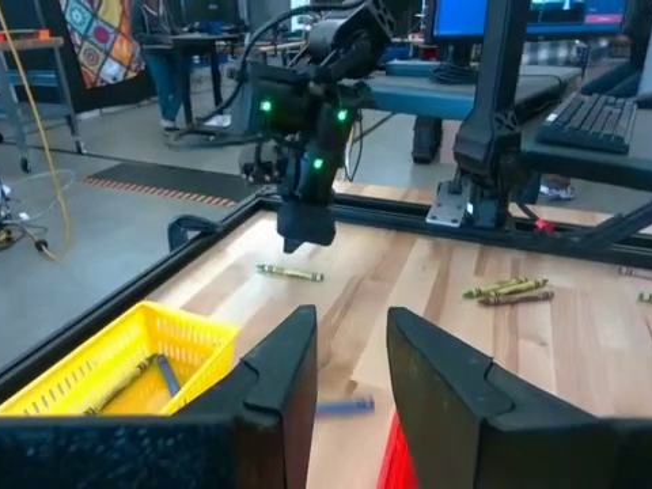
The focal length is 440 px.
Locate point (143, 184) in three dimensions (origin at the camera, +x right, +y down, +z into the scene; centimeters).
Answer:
(-140.7, -46.4, 334.5)

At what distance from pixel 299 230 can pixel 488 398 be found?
404 millimetres

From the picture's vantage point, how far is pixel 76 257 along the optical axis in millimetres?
2343

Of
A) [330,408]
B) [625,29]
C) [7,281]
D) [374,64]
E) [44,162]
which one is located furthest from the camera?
[44,162]

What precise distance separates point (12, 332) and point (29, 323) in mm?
69

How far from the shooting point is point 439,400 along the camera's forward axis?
0.07 m

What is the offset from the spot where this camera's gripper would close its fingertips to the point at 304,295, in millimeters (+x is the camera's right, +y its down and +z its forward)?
(-32, 41, 414)

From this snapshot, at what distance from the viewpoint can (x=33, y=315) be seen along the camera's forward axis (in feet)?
6.19

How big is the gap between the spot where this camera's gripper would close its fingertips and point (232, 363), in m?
0.34

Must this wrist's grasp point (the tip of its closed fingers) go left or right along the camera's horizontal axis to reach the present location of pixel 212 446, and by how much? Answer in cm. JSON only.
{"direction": "left", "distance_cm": 1.6}

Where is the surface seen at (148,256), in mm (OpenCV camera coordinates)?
(-962, 63, 2355)

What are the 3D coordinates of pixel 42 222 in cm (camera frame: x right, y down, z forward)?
(-181.9, -14.3, 275.6)

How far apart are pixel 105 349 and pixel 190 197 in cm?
284.5

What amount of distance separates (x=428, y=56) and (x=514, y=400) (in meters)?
1.24

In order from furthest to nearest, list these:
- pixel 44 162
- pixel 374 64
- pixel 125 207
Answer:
pixel 44 162
pixel 125 207
pixel 374 64

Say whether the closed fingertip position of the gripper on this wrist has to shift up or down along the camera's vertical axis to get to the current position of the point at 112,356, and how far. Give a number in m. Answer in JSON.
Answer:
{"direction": "down", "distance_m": 0.079}

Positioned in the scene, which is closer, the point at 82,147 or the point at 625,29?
the point at 625,29

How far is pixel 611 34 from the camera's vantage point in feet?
3.88

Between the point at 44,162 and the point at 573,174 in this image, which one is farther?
the point at 44,162

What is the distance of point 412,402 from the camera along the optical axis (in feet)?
0.29

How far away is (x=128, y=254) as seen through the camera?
7.780 feet

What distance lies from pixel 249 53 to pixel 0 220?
3.04 meters

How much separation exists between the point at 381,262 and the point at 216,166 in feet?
10.90

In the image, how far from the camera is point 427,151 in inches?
139.18

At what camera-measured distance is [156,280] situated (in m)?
0.54

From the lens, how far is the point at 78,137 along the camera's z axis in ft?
13.80

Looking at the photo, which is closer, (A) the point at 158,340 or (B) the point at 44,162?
(A) the point at 158,340
